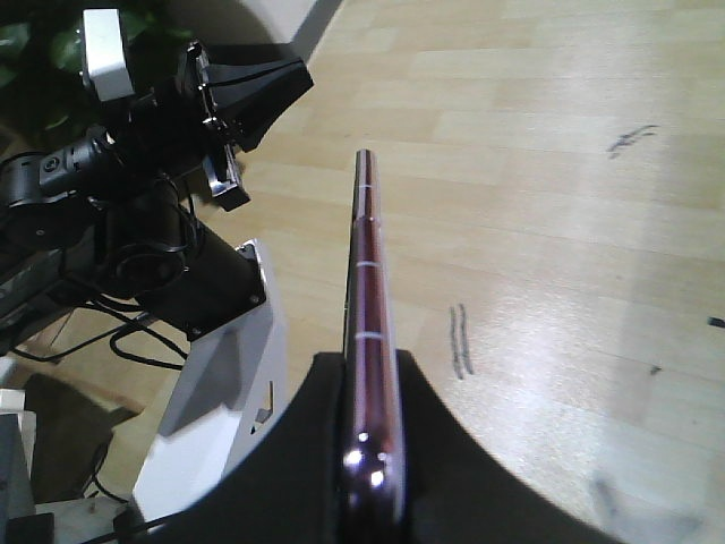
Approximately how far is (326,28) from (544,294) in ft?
10.875

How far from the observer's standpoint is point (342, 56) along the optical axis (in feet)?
12.158

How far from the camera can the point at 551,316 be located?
1.103 meters

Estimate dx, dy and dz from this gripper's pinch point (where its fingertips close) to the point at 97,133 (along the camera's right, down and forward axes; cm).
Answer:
(-18.5, -11.2, 26.9)

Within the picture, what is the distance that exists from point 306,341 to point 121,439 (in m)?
1.252

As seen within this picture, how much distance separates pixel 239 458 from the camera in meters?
0.496

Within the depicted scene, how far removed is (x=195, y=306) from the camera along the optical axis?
0.639 m

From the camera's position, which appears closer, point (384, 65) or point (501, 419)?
point (501, 419)

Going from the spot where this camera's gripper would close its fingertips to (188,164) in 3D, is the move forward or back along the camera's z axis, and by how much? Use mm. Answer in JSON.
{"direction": "forward", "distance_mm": 310}

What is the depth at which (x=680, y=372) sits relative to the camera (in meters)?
0.970

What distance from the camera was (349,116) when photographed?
3352 millimetres

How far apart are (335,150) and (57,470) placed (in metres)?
2.088

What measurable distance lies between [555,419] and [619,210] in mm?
441

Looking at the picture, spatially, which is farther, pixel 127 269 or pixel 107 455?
pixel 107 455

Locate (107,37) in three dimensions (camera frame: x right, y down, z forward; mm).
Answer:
(-170, -141, 372)

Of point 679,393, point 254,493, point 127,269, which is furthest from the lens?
point 679,393

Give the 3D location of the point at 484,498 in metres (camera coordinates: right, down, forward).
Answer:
(0.014, 0.029, 0.067)

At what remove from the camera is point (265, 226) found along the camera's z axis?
3.119 m

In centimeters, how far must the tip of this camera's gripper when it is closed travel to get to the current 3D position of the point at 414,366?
1.9

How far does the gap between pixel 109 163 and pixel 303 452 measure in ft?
1.245

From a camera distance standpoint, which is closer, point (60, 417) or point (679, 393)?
point (679, 393)

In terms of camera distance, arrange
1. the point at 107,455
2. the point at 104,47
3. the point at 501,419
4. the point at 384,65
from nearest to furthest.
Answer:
the point at 104,47 < the point at 501,419 < the point at 107,455 < the point at 384,65

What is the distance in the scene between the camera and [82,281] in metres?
0.471

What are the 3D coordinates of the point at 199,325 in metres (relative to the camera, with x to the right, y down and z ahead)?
(-0.209, 0.093, 0.709)

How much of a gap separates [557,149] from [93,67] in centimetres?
111.8

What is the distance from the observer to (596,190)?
46.77 inches

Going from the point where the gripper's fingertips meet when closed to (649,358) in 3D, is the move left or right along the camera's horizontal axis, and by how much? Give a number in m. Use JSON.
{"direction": "right", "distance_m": 0.498}
